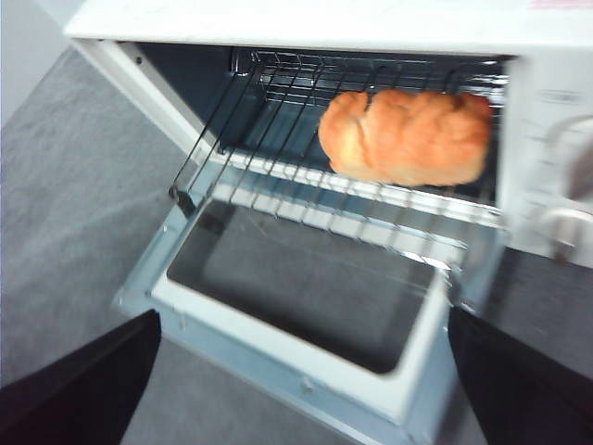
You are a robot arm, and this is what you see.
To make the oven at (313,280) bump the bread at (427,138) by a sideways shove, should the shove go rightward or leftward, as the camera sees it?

rightward

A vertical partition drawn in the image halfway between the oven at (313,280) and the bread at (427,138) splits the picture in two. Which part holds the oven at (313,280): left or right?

left

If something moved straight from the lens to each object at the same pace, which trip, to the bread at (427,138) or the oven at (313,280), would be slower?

the oven

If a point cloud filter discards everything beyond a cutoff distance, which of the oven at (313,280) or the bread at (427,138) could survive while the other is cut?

the bread

